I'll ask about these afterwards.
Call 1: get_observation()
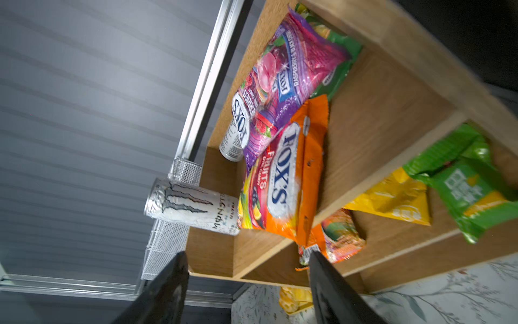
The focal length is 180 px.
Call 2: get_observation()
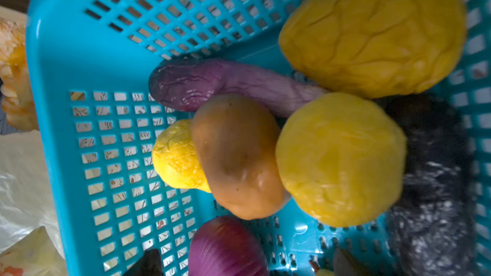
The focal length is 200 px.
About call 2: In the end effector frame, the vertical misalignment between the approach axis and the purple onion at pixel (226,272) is 0.050 metres down.
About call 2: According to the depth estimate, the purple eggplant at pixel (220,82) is 0.145 metres from the camera.
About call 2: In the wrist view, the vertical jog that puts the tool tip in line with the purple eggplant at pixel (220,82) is 0.059 metres up.
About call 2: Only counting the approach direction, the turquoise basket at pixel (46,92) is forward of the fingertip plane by 0.069 metres.
